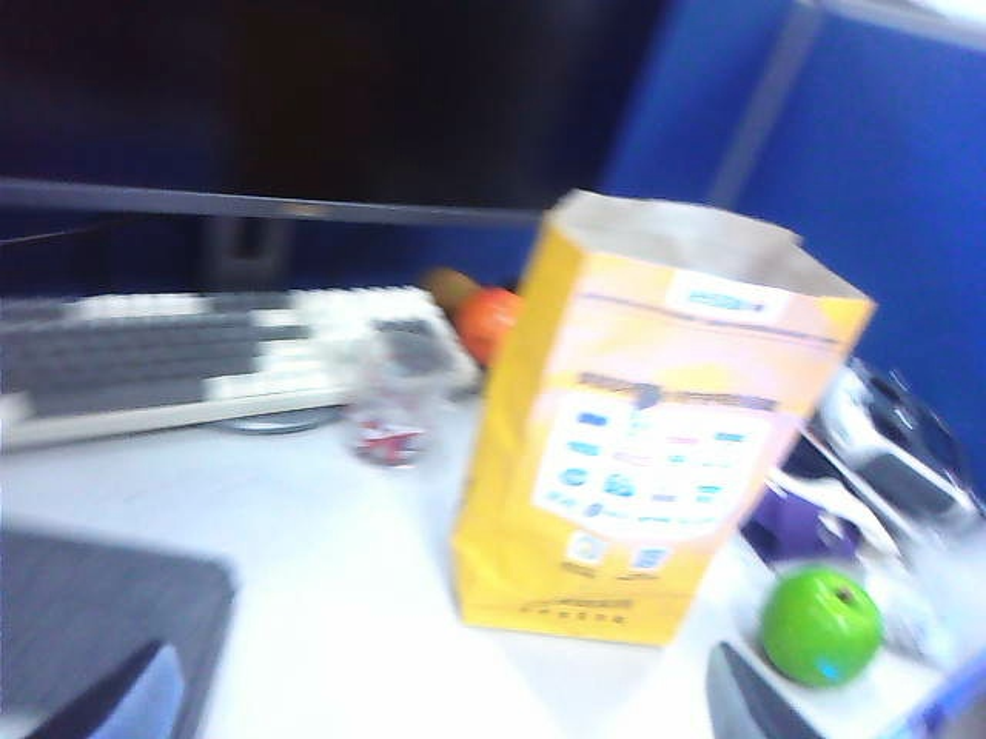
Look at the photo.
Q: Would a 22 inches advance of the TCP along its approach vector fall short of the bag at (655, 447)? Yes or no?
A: No
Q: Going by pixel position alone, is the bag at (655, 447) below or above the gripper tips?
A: Above
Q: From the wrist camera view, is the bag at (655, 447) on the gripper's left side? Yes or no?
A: No
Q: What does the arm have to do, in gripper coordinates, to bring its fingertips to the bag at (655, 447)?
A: Right: 3.4 inches, down: 5.5 inches and forward: 9.7 inches
